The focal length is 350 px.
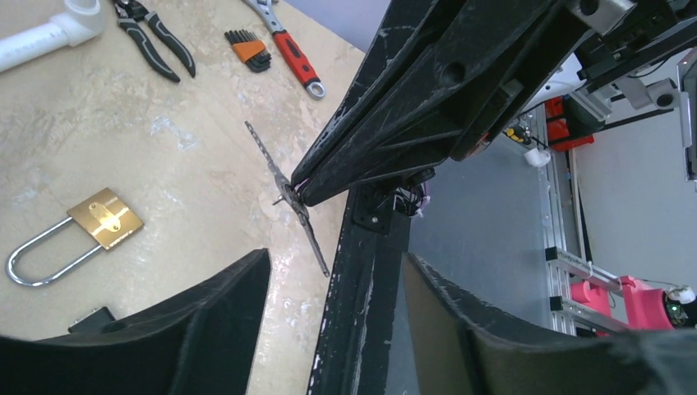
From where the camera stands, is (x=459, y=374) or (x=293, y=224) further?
(x=293, y=224)

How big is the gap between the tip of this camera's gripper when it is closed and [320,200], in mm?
28

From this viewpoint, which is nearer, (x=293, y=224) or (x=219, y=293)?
(x=219, y=293)

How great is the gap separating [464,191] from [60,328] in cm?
65.6

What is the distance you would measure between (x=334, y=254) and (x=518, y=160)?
0.597 metres

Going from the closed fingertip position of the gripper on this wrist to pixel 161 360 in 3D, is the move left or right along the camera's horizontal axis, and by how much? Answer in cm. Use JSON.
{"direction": "left", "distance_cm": 2.6}

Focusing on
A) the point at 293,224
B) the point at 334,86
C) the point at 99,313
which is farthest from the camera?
the point at 334,86

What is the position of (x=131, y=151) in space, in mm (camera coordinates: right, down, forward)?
(-269, -59, 424)

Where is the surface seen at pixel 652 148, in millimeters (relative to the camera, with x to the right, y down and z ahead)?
(2080, -363, 2435)

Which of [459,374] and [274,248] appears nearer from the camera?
[459,374]

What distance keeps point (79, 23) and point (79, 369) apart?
517mm

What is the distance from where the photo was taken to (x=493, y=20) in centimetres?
11.5

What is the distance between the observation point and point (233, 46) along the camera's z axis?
54.8cm

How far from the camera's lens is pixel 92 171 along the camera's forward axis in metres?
0.395

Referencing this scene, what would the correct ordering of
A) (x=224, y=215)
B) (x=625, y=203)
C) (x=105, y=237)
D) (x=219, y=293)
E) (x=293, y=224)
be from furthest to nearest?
(x=625, y=203)
(x=293, y=224)
(x=224, y=215)
(x=105, y=237)
(x=219, y=293)

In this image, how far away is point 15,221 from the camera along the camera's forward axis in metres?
0.346

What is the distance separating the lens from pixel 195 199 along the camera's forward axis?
44.5 cm

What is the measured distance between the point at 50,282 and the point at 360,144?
0.375 m

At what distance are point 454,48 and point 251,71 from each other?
49.9 cm

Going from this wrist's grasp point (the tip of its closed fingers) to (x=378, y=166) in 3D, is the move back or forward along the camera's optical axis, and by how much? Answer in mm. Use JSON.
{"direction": "forward", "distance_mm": 24}

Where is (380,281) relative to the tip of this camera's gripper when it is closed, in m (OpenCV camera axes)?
(0.049, 0.100, 0.393)

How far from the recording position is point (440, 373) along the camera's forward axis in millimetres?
83

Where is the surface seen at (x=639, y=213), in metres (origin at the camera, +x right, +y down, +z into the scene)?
(1.950, 0.088, 2.381)

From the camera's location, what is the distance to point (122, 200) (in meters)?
0.401

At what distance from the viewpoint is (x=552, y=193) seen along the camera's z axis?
0.912 meters

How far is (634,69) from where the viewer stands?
0.412 meters

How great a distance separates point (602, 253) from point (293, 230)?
274.5cm
